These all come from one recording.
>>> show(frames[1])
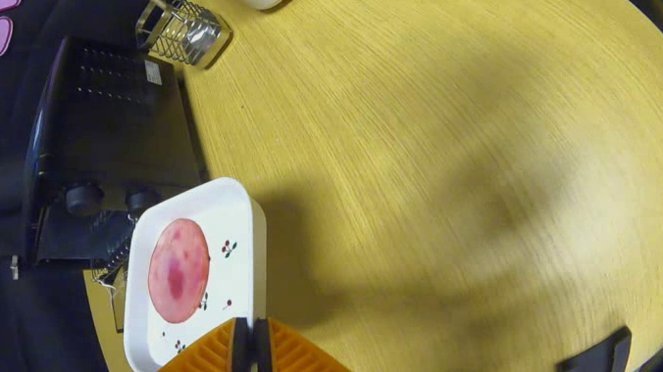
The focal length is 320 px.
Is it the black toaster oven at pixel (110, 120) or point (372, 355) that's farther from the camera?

the black toaster oven at pixel (110, 120)

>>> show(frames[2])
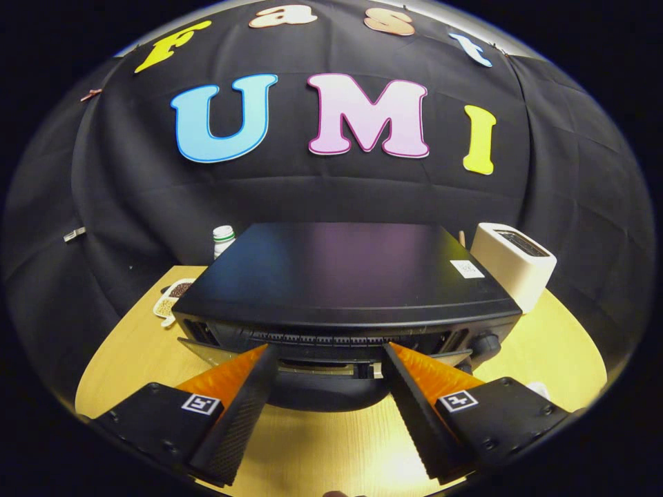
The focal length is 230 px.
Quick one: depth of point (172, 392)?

5.8cm

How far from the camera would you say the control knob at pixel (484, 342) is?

16.1cm

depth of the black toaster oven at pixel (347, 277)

21.5cm

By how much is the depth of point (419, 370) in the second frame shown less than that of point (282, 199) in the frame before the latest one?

19.6cm

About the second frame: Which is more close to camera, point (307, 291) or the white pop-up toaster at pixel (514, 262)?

point (307, 291)

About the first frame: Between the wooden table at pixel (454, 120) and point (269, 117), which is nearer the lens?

the wooden table at pixel (454, 120)

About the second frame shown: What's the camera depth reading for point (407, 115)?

55.7cm

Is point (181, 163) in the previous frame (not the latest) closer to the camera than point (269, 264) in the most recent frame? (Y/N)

N

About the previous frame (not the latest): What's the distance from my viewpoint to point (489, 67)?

19.9cm

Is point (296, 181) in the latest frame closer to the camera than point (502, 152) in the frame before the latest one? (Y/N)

N

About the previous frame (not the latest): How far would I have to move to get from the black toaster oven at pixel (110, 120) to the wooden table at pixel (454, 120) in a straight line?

31.4cm

